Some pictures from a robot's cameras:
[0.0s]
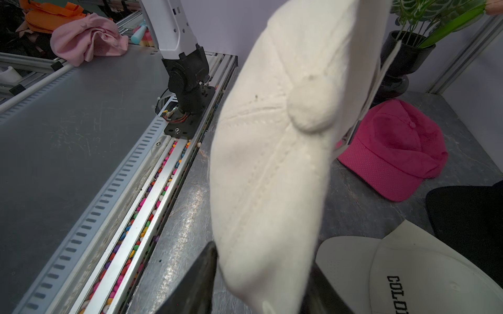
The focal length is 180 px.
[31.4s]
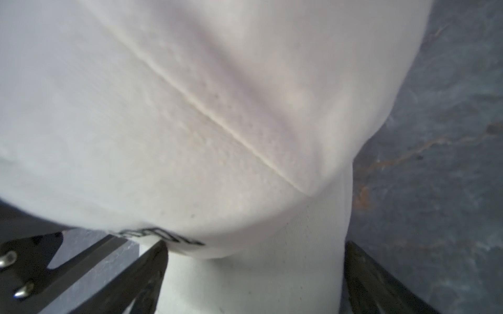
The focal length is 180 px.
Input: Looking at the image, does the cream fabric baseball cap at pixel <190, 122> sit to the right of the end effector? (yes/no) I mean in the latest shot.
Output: no
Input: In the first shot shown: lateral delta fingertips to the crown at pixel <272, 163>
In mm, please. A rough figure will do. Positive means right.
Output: 6
